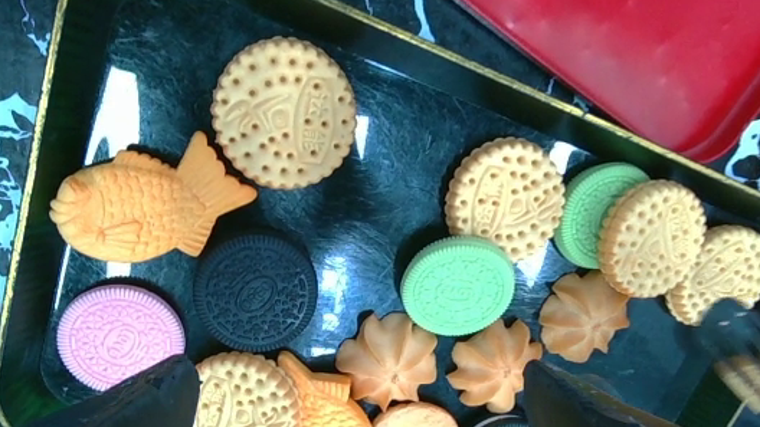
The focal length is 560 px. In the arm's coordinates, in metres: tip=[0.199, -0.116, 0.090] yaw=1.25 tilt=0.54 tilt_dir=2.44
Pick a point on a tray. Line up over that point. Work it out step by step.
Tray: at (658, 35)
Spot straight below the gripper: (323, 278)
Offset right in the picture ~ 0.131 m
Offset up in the picture ~ 0.091 m
Picture right, in the arm's axes = (cos(yaw), sin(yaw)) = (cos(1.25), sin(1.25)) = (0.315, 0.949)
Picture up, in the arm's axes = (-sin(yaw), cos(yaw)) = (-0.949, 0.315)
Move = offset right * picture right + offset up * picture up = 0.131 * (0.315, 0.949) + 0.091 * (-0.949, 0.315) = (-0.045, 0.153) m
Target = tip + move = (0.199, -0.116) + (-0.045, 0.153) = (0.154, 0.037) m
Length of the move = sqrt((-0.045)**2 + 0.153**2) = 0.159 m
Lined up already (within 0.02 m)? 0.159 >= 0.02, so no
